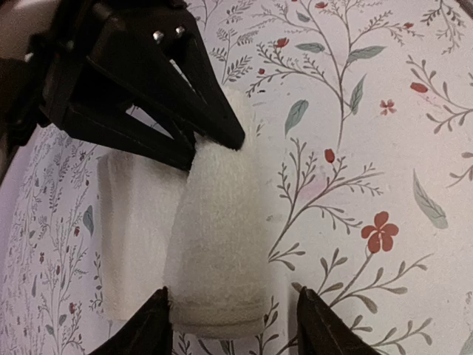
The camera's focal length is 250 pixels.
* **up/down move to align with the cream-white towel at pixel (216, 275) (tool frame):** 0.012 m up
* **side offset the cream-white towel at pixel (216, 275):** 0.008 m left
